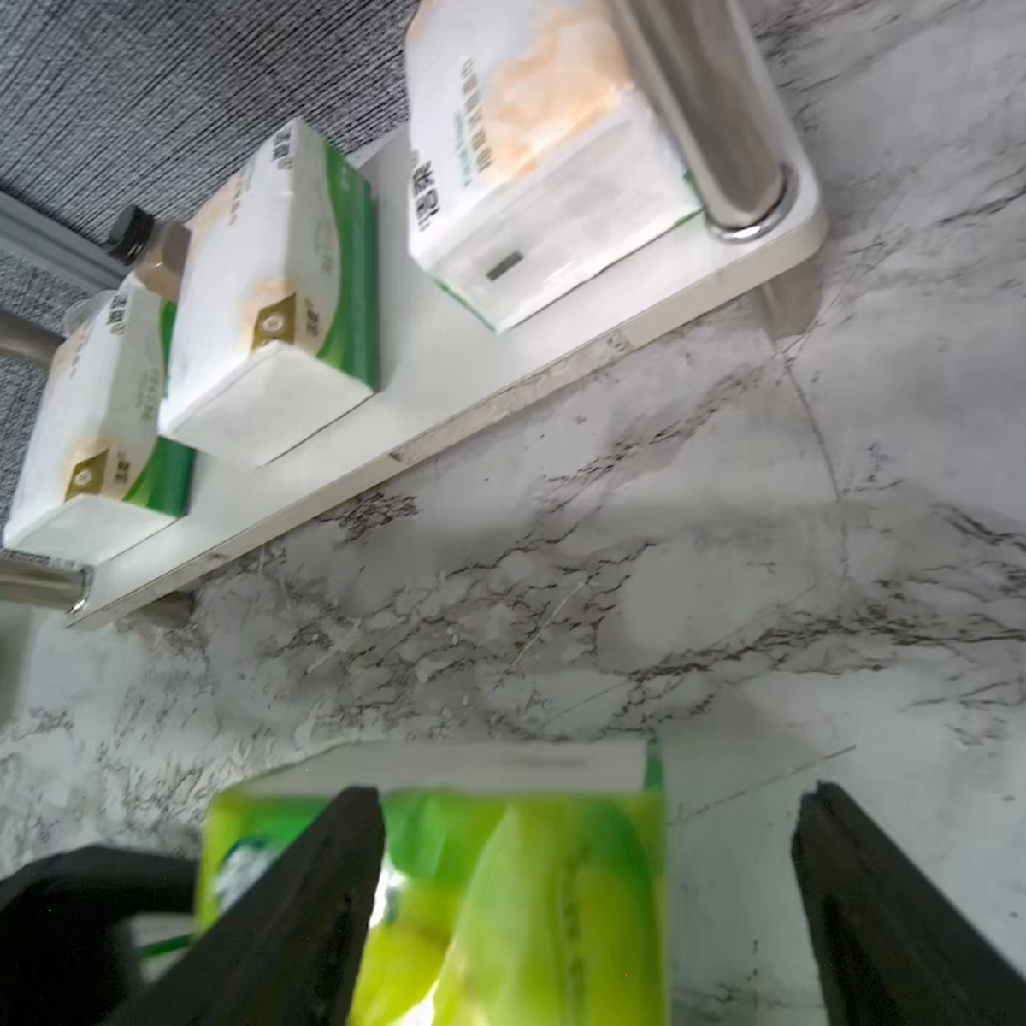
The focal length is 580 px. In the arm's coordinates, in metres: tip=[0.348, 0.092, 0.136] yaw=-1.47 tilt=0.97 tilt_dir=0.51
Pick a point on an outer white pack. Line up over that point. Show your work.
Outer white pack: at (276, 365)
Where the gripper would land: (777, 792)
Gap right in the picture ≈ -0.163 m
Gap up in the picture ≈ 0.149 m
Picture right, in the arm's axes = (cos(yaw), sin(yaw)) = (cos(-1.47), sin(-1.47)) = (0.101, -0.995)
Picture up, in the arm's axes = (-sin(yaw), cos(yaw)) = (0.995, 0.101)
Move = gap right × picture right + gap up × picture up = -0.163 × (0.101, -0.995) + 0.149 × (0.995, 0.101) = (0.132, 0.177) m
Target = tip + move = (0.348, 0.092) + (0.132, 0.177) = (0.480, 0.269) m
Length of the move = √(0.132² + 0.177²) = 0.221 m
Lined up before moving (within 0.02 m)? 0.221 ≥ 0.02, so no
